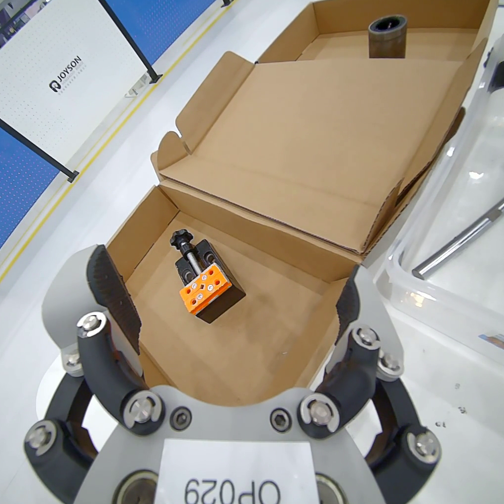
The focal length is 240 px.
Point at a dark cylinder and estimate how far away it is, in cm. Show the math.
Location: (387, 38)
Edge pixels: (368, 36), (406, 36)
Size in the image = 406 - 368 = 38 px
True size ≈ 5.1 cm
Distance = focal length × true size / size in the image = 240 × 5.1 / 38 = 32.2 cm
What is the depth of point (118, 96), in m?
2.335
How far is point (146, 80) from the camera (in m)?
2.510
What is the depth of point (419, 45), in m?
0.352
